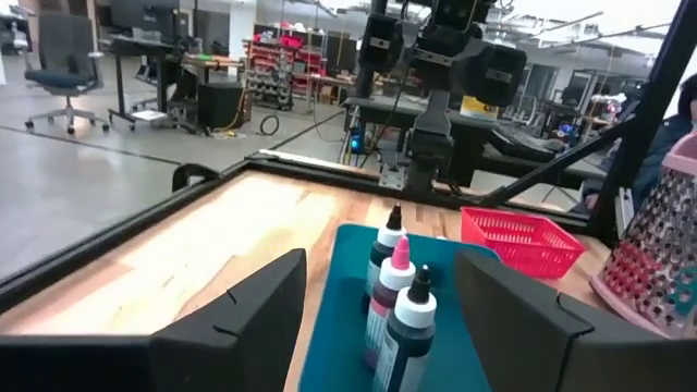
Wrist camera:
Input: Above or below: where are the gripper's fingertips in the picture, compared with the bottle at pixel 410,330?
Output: Above
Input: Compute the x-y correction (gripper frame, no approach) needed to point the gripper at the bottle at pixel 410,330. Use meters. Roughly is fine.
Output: 0.03 meters right and 0.11 meters down
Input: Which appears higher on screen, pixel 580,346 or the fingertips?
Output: The fingertips
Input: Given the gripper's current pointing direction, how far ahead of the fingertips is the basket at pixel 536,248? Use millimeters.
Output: 330 millimeters
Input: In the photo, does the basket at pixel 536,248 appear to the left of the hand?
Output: Nope
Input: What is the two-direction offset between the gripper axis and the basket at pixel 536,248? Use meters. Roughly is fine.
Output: 0.24 meters right and 0.17 meters down
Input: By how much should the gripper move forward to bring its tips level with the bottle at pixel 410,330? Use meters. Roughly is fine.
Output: 0.10 meters
